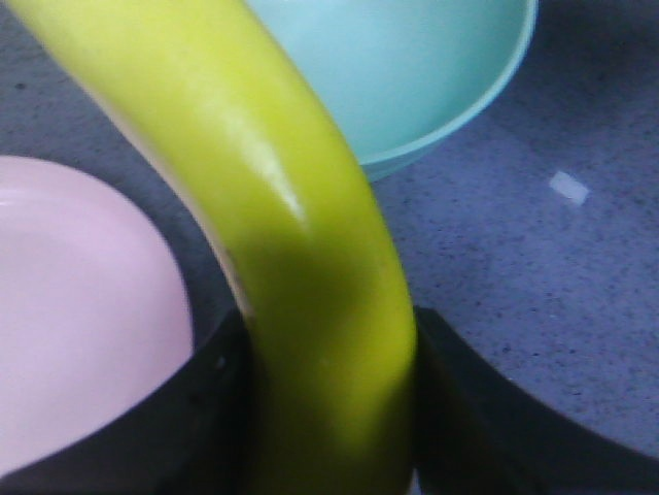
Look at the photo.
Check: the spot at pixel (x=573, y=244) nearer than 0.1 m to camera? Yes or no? No
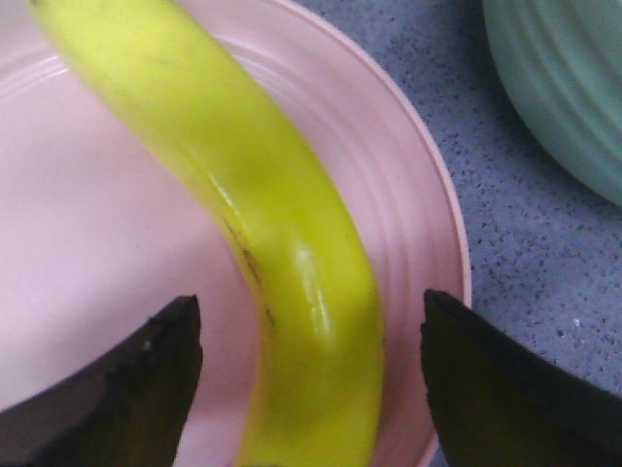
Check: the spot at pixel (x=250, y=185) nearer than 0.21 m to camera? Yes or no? Yes
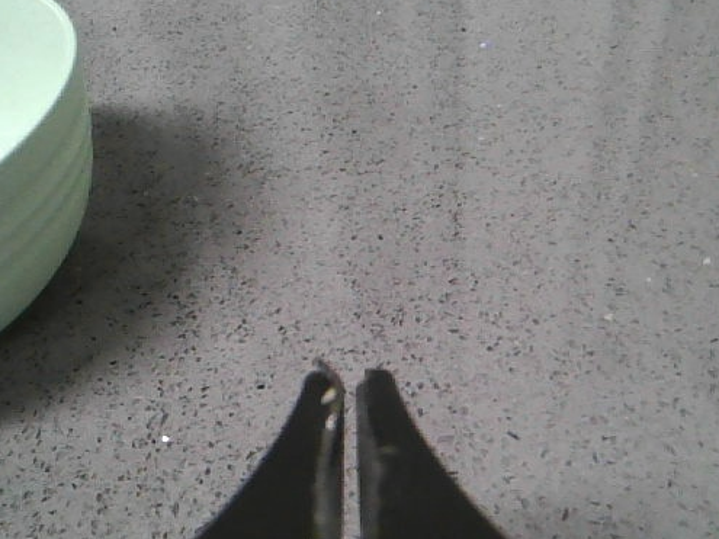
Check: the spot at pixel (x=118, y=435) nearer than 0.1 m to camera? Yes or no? No
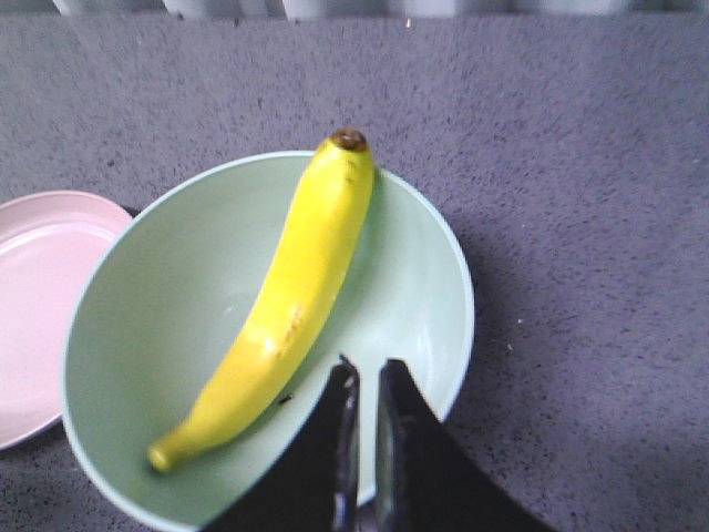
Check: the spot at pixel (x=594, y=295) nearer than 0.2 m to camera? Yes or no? No
